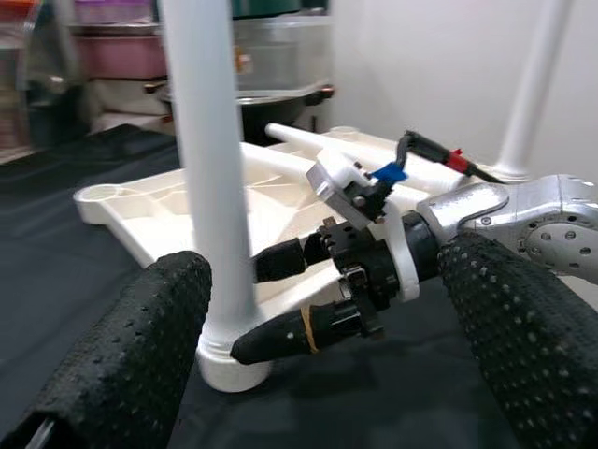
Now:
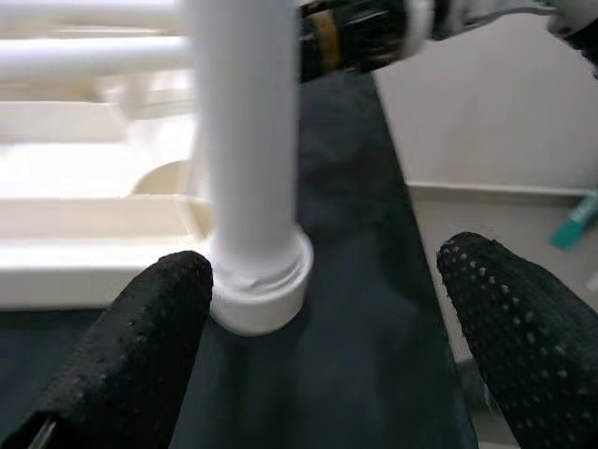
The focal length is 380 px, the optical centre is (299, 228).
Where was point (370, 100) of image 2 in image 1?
hidden
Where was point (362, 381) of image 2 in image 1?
out of view
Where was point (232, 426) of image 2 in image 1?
out of view
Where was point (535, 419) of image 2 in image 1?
on the gripper
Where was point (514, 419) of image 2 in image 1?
on the gripper
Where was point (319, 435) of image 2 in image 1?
out of view
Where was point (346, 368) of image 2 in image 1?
out of view
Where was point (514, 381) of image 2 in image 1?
on the gripper
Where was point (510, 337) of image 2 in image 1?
on the gripper
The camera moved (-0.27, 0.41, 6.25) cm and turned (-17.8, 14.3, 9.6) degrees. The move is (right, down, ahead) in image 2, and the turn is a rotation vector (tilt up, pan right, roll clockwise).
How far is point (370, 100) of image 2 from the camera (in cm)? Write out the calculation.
Same point in image 1: hidden, so can't triangulate
Estimated depth ≈ 40.9 cm
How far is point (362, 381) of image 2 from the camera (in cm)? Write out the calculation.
Same point in image 1: out of view, so can't triangulate
Estimated depth ≈ 20.1 cm
